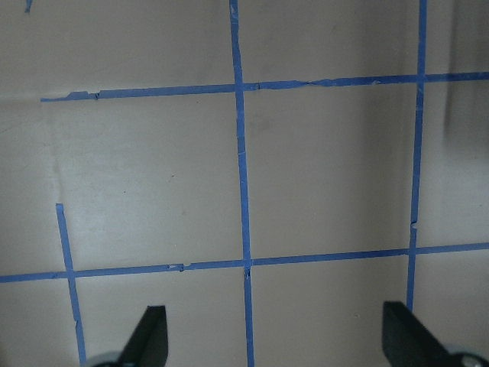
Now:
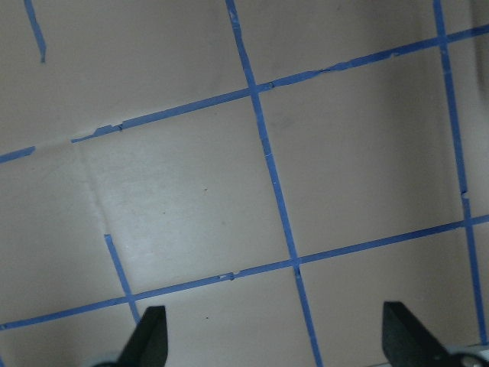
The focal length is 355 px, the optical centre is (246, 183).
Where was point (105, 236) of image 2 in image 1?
[57, 205]
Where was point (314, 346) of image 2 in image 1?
[250, 349]
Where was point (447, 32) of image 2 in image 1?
[426, 72]
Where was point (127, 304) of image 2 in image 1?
[66, 280]
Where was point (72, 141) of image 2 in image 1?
[41, 99]
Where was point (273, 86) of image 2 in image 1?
[258, 87]
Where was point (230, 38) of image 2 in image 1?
[226, 32]
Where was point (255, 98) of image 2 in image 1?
[239, 95]
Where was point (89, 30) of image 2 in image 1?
out of view
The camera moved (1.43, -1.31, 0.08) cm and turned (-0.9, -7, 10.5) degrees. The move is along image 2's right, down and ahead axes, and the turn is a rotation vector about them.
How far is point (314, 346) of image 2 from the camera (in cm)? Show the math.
Match in image 1: (250, 349)
Lens distortion: small
With the camera's turn undone = (250, 349) rotated by (0.9, 7, -10.5) degrees = (323, 337)
Shift in x = 323 - 314 = 9 px, too small to triangulate
Estimated depth ≈ 52.6 cm
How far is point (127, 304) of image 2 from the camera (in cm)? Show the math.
Match in image 1: (66, 280)
Lens distortion: small
With the camera's turn undone = (66, 280) rotated by (0.9, 7, -10.5) degrees = (137, 295)
Shift in x = 137 - 127 = 10 px
Pixels from centre = 137 - 246 = -109 px
Depth = (focal length * move right - pixels from centre * move ahead) / shift = (355 * 1.43 - (-109) * 0.08) / 10 = (507.65 - (-8.72)) / 10 = 516.37 / 10 = 51.6 cm
